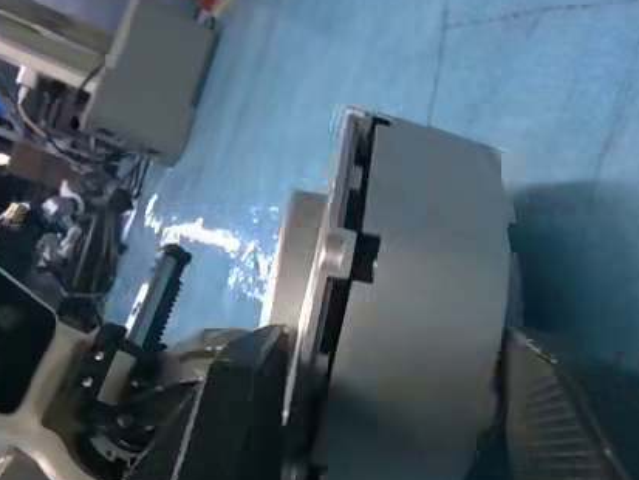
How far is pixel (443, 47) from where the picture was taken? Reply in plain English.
Approximately 203 mm.
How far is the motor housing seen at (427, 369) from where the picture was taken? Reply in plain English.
Approximately 90 mm.
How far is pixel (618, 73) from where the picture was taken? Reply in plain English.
Approximately 124 mm.
